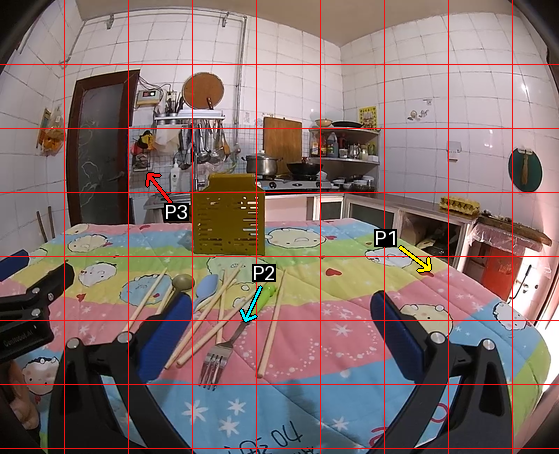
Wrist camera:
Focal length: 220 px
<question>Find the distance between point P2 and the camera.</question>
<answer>233mm.</answer>
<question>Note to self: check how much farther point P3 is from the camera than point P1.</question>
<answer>1164mm.</answer>
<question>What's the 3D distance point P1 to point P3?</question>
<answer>1853mm.</answer>
